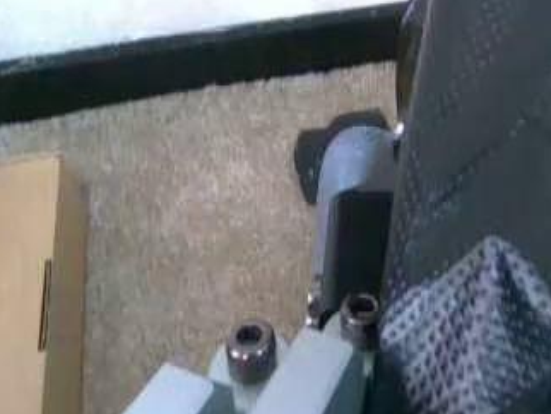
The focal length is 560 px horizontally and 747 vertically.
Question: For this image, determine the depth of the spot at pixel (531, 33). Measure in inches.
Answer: 3.2

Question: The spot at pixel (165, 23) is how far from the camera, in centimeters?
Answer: 48.7

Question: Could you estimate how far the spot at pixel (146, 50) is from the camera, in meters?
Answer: 0.497

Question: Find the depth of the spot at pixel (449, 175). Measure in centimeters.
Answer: 8.4

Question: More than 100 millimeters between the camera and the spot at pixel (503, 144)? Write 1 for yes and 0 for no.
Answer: 0

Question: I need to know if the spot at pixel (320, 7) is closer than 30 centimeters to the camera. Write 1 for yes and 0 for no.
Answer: 0

